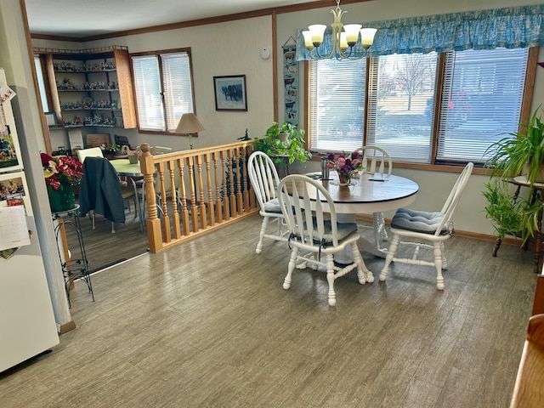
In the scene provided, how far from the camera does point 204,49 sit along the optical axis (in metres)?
5.64

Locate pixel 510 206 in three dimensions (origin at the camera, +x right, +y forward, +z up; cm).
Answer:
(202, 340, -3)

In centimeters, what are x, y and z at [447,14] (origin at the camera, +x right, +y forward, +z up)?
(164, 376, 178)

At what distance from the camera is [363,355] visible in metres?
2.27

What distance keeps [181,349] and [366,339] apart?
1103 millimetres

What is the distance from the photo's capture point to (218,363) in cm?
223

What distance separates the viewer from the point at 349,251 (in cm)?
342

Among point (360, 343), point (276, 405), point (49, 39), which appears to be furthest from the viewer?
point (49, 39)

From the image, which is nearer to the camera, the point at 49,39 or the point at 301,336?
the point at 301,336

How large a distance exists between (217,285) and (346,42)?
2096 millimetres

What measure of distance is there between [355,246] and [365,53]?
2.33 meters

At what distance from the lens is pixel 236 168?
469 cm

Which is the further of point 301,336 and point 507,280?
point 507,280

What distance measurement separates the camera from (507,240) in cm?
395

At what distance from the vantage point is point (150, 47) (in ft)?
20.2

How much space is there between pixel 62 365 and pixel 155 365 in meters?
0.52

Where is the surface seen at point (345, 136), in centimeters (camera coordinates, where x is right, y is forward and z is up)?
(87, 477, 80)

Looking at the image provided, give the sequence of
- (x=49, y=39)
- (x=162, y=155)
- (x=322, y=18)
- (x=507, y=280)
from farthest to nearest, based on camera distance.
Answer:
(x=49, y=39) → (x=322, y=18) → (x=162, y=155) → (x=507, y=280)

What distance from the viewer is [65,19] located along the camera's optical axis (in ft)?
17.2

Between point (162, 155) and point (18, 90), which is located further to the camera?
point (162, 155)

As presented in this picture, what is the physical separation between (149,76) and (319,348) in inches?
216

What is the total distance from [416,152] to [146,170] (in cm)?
279

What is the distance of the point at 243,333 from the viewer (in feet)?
8.20
